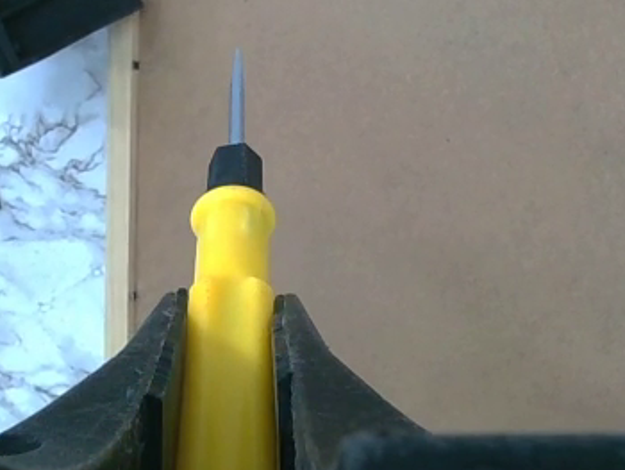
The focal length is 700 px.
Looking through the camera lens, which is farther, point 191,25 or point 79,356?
point 79,356

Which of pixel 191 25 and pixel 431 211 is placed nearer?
pixel 431 211

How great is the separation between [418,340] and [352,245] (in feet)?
0.169

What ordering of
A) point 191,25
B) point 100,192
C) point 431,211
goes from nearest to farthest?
point 431,211 → point 191,25 → point 100,192

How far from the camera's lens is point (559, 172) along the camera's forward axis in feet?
0.950

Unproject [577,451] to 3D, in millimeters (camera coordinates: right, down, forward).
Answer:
(13, 11, 36)

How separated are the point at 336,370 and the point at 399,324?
221 millimetres

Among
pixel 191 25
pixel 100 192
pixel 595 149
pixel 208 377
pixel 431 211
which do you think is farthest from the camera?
pixel 100 192

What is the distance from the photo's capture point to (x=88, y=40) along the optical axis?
408 millimetres

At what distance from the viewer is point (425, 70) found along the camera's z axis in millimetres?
307

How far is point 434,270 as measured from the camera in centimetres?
31.1

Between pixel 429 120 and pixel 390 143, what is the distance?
20mm

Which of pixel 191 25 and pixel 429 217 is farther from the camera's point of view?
pixel 191 25

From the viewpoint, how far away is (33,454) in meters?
0.070

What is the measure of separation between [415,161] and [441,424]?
0.382 feet

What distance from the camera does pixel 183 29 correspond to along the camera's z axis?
35.1cm

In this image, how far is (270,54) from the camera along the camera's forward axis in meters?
0.334

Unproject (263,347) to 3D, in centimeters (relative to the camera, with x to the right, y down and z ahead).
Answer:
(-0.9, 2.0, 12.4)

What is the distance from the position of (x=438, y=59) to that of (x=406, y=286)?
100 mm

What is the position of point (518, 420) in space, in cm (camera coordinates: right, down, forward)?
(8.7, 7.8, 30.2)

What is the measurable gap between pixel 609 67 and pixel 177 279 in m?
0.223

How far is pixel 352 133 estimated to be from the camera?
32.1 centimetres

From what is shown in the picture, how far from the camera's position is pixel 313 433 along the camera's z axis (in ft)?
0.258
